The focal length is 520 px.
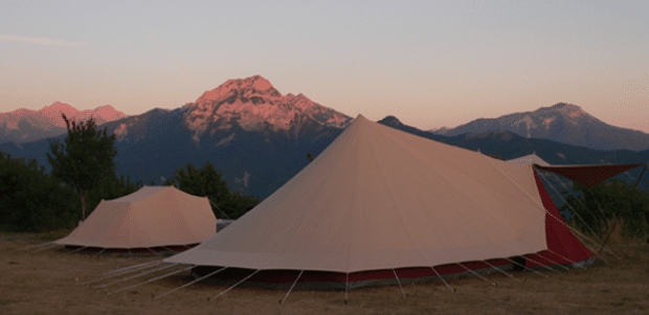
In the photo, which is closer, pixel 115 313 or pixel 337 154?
pixel 115 313

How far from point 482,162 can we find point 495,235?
198cm

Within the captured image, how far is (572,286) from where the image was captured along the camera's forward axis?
25.3 ft

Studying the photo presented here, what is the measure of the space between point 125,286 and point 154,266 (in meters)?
2.63

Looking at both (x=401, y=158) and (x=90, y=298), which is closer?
(x=90, y=298)

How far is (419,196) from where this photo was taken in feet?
28.9

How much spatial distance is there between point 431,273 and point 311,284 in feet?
6.23

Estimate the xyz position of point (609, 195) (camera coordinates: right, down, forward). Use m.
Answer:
(12.24, 1.62, 22.22)

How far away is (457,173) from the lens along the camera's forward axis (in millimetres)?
9633

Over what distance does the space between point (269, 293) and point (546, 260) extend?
5.05 m

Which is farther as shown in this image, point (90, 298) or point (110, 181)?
point (110, 181)

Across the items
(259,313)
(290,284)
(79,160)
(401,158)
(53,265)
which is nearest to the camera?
(259,313)

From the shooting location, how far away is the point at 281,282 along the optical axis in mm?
7809

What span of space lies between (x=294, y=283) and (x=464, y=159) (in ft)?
14.7

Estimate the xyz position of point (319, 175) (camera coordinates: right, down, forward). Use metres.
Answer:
(-0.08, 0.32, 9.26)

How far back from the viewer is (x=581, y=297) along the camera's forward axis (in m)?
6.76

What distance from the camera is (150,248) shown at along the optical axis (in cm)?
1402

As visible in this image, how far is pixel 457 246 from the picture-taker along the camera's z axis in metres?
8.13

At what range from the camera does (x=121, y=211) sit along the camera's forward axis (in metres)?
14.3

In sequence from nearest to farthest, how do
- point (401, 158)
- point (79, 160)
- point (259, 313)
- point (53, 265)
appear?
point (259, 313), point (401, 158), point (53, 265), point (79, 160)

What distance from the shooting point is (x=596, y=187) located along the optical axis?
73.0 feet

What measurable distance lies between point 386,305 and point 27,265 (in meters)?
8.67

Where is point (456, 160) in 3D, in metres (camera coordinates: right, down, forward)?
(2.54, 0.06, 9.93)
